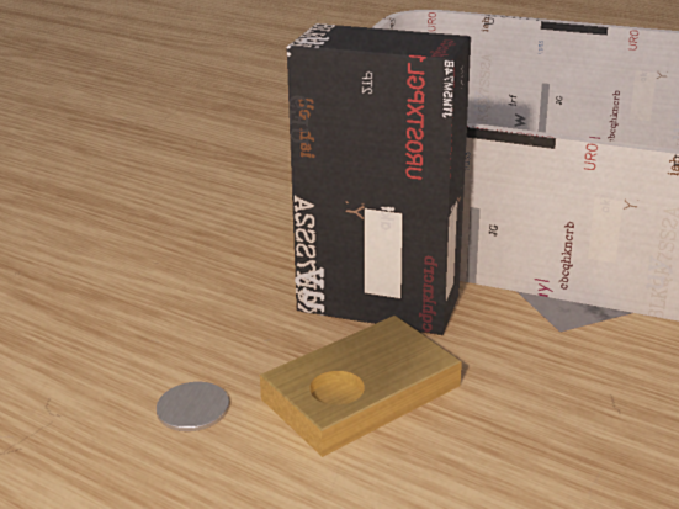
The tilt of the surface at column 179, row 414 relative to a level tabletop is 0°.
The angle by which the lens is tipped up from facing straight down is 60°.
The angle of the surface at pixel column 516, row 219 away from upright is 0°.
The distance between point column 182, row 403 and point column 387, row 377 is 7.4cm.
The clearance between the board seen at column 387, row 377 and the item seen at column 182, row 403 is 1.2cm.
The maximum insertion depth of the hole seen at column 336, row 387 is 0.5cm.
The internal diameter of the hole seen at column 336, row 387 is 1.9cm.
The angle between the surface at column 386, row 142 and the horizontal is 90°.
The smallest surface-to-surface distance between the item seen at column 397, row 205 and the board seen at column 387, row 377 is 0.7cm.
